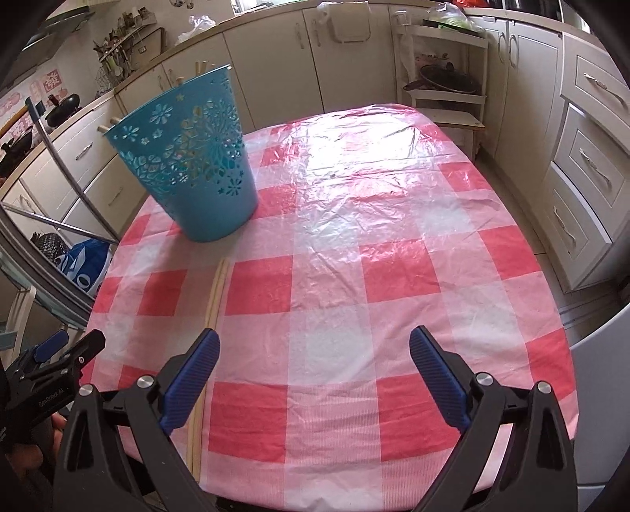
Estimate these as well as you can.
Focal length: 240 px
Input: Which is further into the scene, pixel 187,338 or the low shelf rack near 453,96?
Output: low shelf rack near 453,96
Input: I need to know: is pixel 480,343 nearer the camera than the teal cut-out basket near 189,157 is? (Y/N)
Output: Y
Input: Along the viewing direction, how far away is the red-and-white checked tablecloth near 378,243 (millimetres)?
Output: 201
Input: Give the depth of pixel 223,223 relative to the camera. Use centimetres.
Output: 23.2
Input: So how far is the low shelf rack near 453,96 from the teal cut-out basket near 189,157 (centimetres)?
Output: 102.7
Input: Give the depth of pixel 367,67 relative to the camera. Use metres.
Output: 0.822
